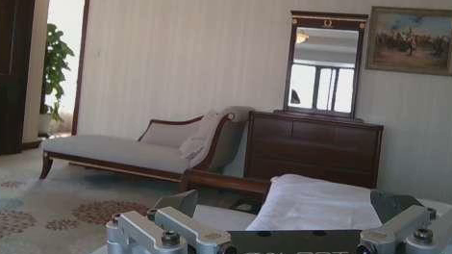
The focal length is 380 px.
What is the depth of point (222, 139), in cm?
324.0
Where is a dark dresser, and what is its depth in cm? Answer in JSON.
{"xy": [334, 149], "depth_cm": 320.8}
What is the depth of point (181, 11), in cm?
398.6
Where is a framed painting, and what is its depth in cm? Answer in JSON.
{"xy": [413, 40], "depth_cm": 351.4}
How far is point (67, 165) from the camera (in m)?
4.12
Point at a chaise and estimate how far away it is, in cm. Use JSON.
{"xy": [201, 143], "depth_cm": 331.3}
